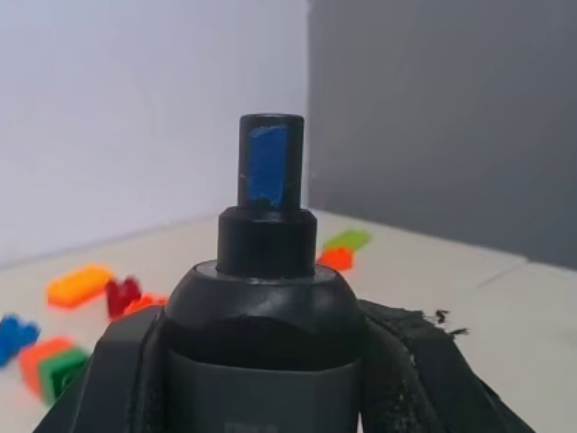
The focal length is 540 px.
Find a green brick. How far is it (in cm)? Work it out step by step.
Position in the image: (62, 369)
Edges: (41, 389), (78, 348)
Apparent size = √((78 − 41)² + (389 − 348)²) = 55 px
Real size ≈ 3.5 cm
Distance = focal length × real size / apparent size = 540 × 3.5 / 55 = 34.4 cm
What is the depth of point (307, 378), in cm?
8.0
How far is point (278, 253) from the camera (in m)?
0.085
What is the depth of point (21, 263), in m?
0.623
